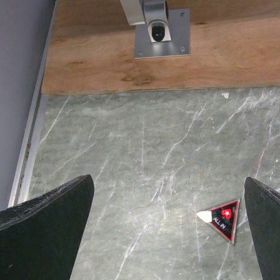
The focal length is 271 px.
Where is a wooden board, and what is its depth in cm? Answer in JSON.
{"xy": [164, 61], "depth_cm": 47.3}
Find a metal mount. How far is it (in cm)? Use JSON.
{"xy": [159, 30], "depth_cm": 43.9}
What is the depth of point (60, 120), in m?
0.480
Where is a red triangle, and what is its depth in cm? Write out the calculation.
Location: (222, 219)
Endpoints: (217, 206), (228, 241)
Span in pixels = √((228 - 217)² + (241 - 206)²) = 37 px
True span ≈ 5.1 cm
Distance = focal length × true span / span in pixels = 271 × 5.1 / 37 = 37.4 cm
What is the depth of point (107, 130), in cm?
46.3
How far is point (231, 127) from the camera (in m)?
0.437
